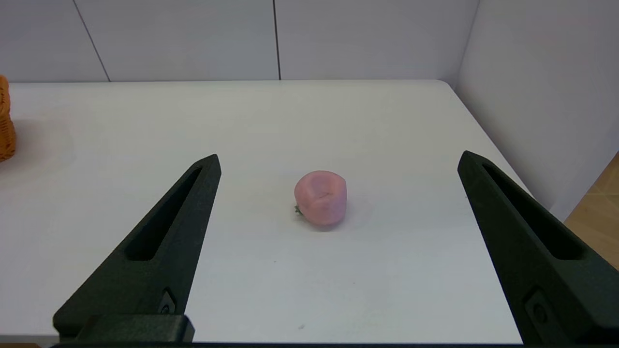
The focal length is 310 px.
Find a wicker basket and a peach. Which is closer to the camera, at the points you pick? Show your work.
Wicker basket: at (7, 129), depth ≈ 47.8 cm
Peach: at (321, 186), depth ≈ 35.4 cm
Comparison: 35.4 < 47.8
Closer to the camera: peach
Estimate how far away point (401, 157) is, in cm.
46.8
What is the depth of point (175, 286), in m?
0.081
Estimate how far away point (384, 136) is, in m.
0.517
